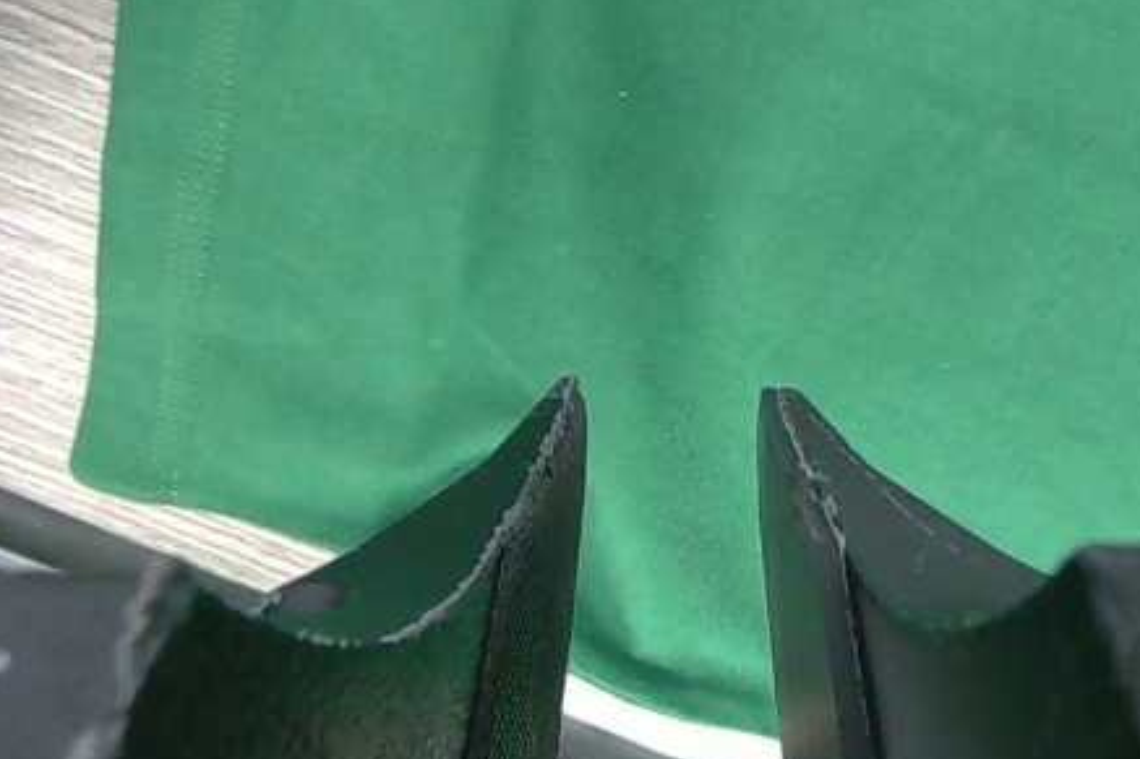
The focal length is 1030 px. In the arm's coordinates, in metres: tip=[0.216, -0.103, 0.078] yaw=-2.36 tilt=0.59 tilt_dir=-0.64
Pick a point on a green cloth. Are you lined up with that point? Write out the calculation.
Green cloth: pixel (856, 40)
Going straight down, the gripper lands at: (712, 277)
Offset right in the image ≈ 0.027 m
Offset up in the image ≈ 0.047 m
Image right, in the arm's axes = (cos(yaw), sin(yaw)) = (cos(-2.36), sin(-2.36)) = (-0.710, -0.704)
Image up, in the arm's axes = (-sin(yaw), cos(yaw)) = (0.704, -0.710)
Move = offset right * image right + offset up * image up = 0.027 * (-0.710, -0.704) + 0.047 * (0.704, -0.710) = (0.014, -0.052) m
New position = tip + move = (0.216, -0.103) + (0.014, -0.052) = (0.230, -0.155) m
Distance to move = sqrt(0.014^2 + (-0.052)^2) = 0.054 m
Lined up (within 0.02 m)? 0.054 >= 0.02, so no
